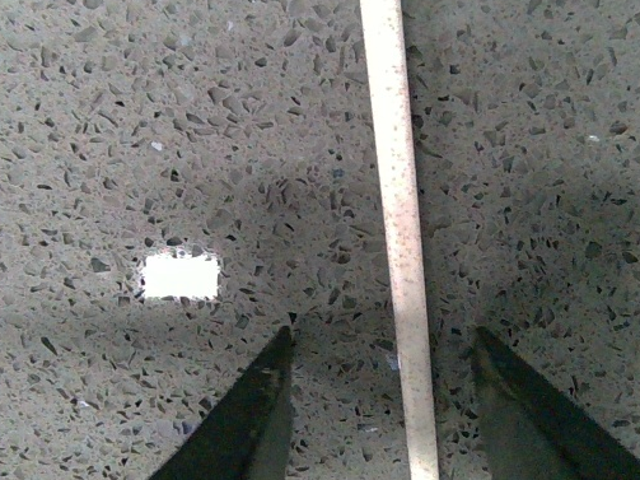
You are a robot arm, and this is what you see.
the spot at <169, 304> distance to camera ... 10.5 centimeters
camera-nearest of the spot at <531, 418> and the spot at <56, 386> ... the spot at <531, 418>
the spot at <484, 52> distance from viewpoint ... 9.1 centimeters
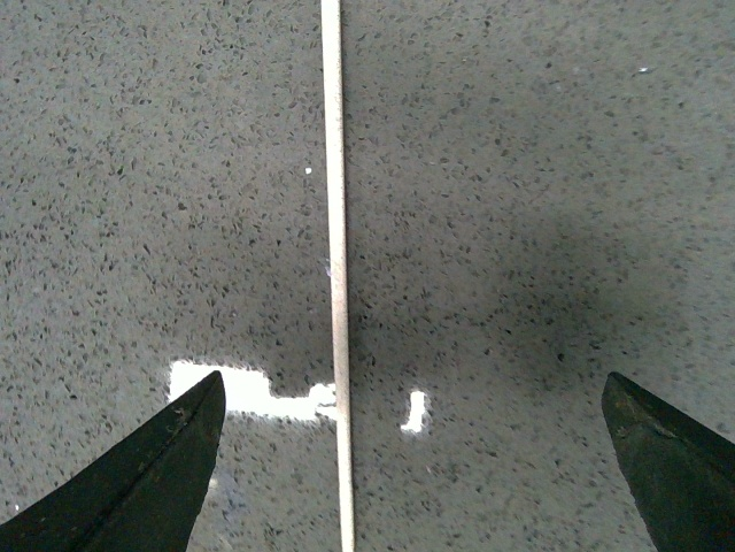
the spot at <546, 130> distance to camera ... 17.7 centimeters
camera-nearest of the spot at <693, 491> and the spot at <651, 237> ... the spot at <693, 491>
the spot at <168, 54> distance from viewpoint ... 17.8 centimeters
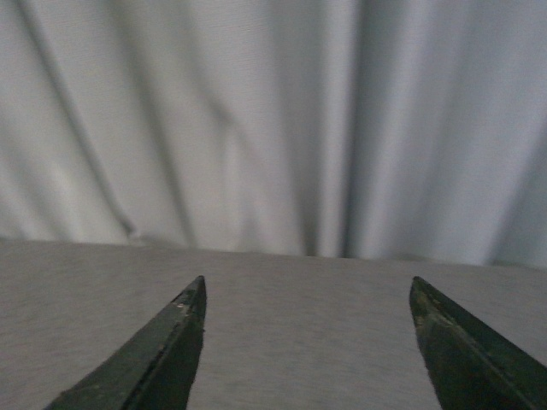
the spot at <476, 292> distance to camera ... 40.4 centimeters
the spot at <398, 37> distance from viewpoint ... 32.0 centimeters
